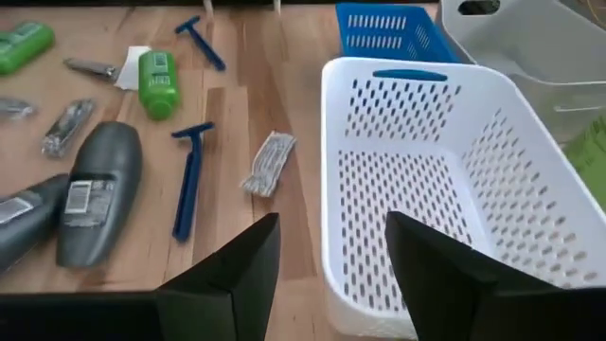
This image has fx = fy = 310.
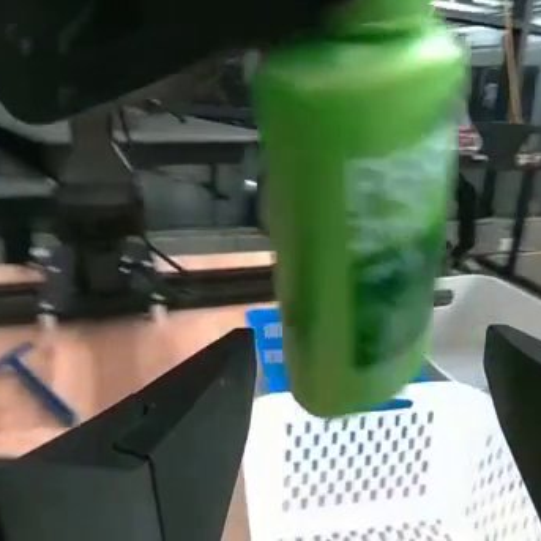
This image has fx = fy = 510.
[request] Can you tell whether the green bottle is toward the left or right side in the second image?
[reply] right
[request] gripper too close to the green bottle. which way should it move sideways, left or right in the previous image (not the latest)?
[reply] right
